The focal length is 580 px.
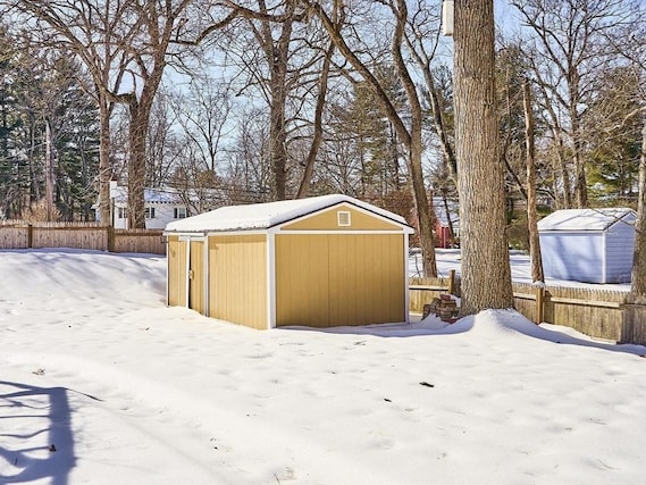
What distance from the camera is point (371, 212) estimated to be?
931cm

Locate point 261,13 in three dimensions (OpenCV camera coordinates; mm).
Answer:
(-1311, -4896, 12292)

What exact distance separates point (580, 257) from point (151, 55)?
13.1 meters

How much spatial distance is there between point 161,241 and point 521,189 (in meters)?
11.4

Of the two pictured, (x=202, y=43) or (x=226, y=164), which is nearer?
(x=202, y=43)

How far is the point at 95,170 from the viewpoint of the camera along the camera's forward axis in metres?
30.5

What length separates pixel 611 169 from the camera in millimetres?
23577

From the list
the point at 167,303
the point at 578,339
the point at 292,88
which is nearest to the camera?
the point at 578,339

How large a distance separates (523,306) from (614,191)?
18.2 m

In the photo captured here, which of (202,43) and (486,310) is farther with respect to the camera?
(202,43)

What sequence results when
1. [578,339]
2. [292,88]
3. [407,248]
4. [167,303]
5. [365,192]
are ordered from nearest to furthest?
1. [578,339]
2. [407,248]
3. [167,303]
4. [292,88]
5. [365,192]

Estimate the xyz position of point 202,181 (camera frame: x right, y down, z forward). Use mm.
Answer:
(-4934, -2511, 23526)

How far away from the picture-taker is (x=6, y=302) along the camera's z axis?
38.8 feet

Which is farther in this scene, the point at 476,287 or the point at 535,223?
the point at 535,223

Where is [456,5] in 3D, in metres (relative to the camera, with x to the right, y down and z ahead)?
(1.88, -3.33, 8.16)

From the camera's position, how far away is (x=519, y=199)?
25.7m

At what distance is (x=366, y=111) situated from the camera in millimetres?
21985

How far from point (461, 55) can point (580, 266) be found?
1077 centimetres

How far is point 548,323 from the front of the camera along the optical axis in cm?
854

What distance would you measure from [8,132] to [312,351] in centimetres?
2657

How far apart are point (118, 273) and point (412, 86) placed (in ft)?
27.8

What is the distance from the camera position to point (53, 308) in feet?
38.2

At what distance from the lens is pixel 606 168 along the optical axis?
77.1ft
